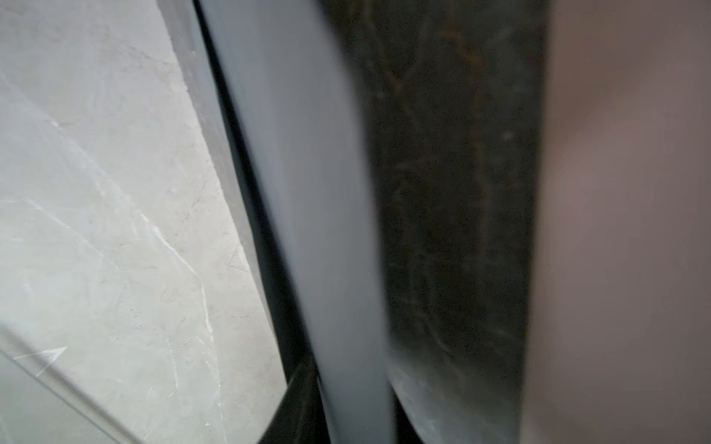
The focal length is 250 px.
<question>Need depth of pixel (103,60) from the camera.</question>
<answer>Its depth is about 20.6 centimetres.</answer>
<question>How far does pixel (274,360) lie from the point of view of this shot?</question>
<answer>Somewhere near 45.5 centimetres.</answer>
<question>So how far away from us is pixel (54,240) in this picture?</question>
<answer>22.2 centimetres or so.</answer>
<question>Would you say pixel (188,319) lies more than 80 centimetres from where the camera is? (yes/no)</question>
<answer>no</answer>
